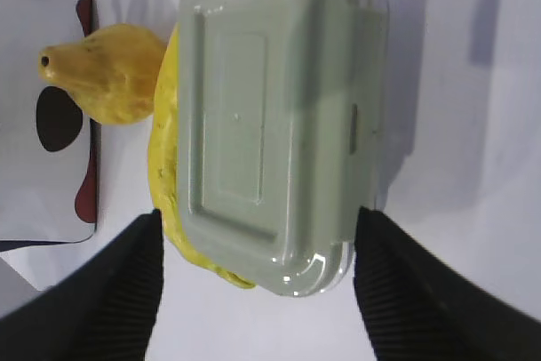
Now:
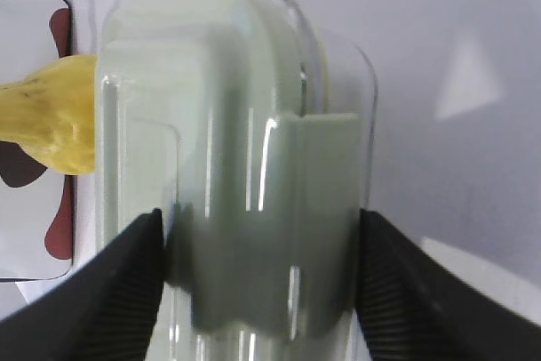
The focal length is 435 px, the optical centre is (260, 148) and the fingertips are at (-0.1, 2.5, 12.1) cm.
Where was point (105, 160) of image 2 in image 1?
[193, 76]
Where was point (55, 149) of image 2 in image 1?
[110, 97]
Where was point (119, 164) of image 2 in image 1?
[206, 78]
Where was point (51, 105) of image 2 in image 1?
[108, 58]
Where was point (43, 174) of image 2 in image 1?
[76, 140]
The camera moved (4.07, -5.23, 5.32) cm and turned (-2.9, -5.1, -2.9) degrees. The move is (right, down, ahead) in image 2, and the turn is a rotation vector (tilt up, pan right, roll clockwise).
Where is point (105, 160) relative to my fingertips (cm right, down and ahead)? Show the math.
Same point in image 1: (193, 76)
Lens distortion: small
Without the rotation = (193, 76) rotated by (2.9, 5.1, 2.9) degrees = (236, 52)
Disparity in x = 236 - 105 = 131 px
Pixels from centre = 236 - 260 = -24 px
Depth = (focal length * move right - pixels from centre * move ahead) / disparity = (435 * 4.07 - (-24) * 5.32) / 131 = (1770.45 - (-127.68)) / 131 = 1898.13 / 131 = 14.5 cm
Right of the camera = (x - centre x) * depth / focal length = (105 - 260) * 14.5 / 435 = -5.2 cm
Down from the camera = (y - centre y) * depth / focal length = (160 - 148) * 14.5 / 435 = 0.4 cm
From the fingertips = (right, down, depth) - fingertips = (-5.2, 0.4, 14.5) - (-0.1, 2.5, 12.1) = (-5.1, -2.1, 2.4) cm
Between the fingers? no
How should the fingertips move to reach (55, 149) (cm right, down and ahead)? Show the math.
Same point in image 1: (110, 97)
Lens distortion: small
Without the rotation = (110, 97) rotated by (2.9, 5.1, 2.9) degrees = (154, 70)
Disparity in x = 154 - 55 = 99 px
Pixels from centre = 154 - 260 = -106 px
Depth = (focal length * move right - pixels from centre * move ahead) / disparity = (435 * 4.07 - (-106) * 5.32) / 99 = (1770.45 - (-563.92)) / 99 = 2334.37 / 99 = 23.6 cm
Right of the camera = (x - centre x) * depth / focal length = (55 - 260) * 23.6 / 435 = -11.1 cm
Down from the camera = (y - centre y) * depth / focal length = (149 - 148) * 23.6 / 435 = 0.1 cm
From the fingertips = (right, down, depth) - fingertips = (-11.1, 0.1, 23.6) - (-0.1, 2.5, 12.1) = (-11.0, -2.4, 11.5) cm
Between the fingers? no
